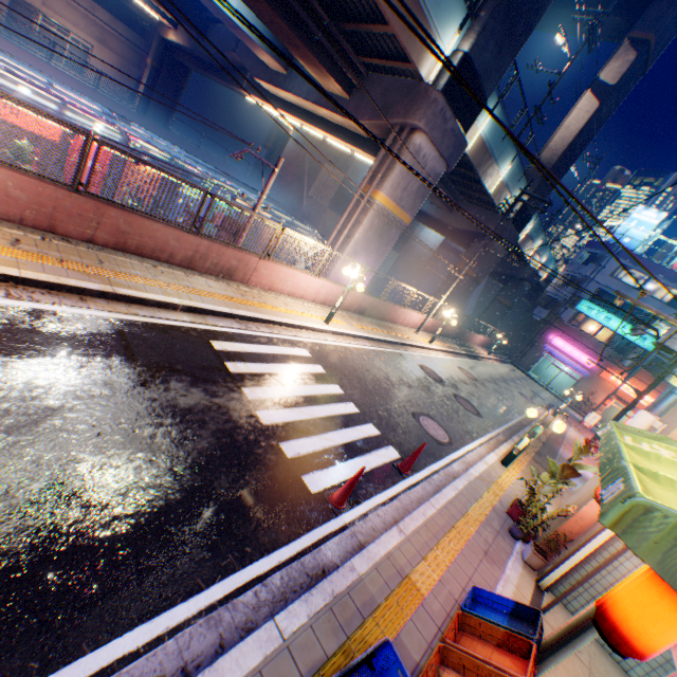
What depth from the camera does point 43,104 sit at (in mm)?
21703

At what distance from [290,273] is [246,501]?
8629mm

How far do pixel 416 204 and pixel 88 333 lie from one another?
587 inches

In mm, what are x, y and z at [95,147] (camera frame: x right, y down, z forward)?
(-17560, -13811, 24484)

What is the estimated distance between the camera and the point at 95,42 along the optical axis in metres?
35.5

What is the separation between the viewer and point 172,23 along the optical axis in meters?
26.5

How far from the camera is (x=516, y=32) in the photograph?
45.0ft

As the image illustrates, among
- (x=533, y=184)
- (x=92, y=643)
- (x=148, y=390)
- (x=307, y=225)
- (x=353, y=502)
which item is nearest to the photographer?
(x=92, y=643)

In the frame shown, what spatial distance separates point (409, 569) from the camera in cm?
501

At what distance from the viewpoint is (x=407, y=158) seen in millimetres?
14312

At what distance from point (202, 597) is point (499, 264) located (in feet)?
131

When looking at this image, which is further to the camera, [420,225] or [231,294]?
[420,225]

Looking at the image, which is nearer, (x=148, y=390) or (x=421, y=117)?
(x=148, y=390)

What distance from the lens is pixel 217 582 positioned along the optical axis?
3.66m

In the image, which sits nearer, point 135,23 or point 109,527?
point 109,527

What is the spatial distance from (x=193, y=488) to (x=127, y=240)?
255 inches

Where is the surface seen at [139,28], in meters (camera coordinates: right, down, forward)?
(-21.94, -34.17, 37.25)

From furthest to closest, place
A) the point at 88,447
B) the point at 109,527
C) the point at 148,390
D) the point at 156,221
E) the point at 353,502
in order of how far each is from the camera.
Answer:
the point at 156,221, the point at 353,502, the point at 148,390, the point at 88,447, the point at 109,527

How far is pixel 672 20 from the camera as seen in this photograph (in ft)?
67.8

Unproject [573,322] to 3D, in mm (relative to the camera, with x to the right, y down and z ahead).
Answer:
(25944, -1807, 37312)

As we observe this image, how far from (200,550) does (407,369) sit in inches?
447

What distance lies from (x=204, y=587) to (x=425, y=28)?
1657 cm

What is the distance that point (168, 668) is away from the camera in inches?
114
